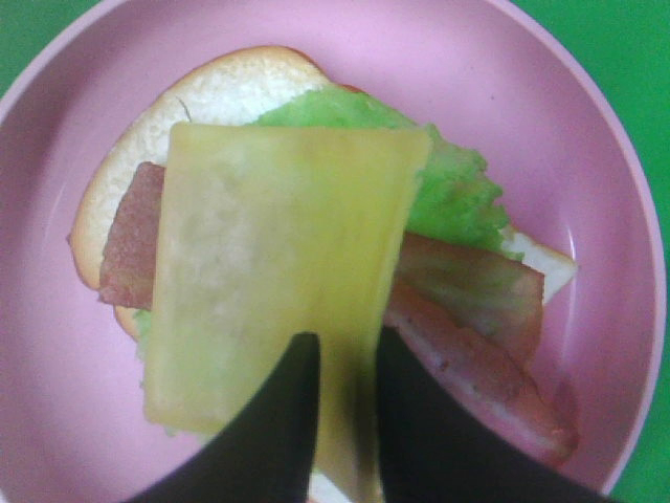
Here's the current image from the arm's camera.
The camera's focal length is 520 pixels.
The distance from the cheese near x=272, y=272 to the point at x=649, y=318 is 115 mm.
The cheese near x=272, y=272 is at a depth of 124 mm.
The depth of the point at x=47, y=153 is 158 mm.
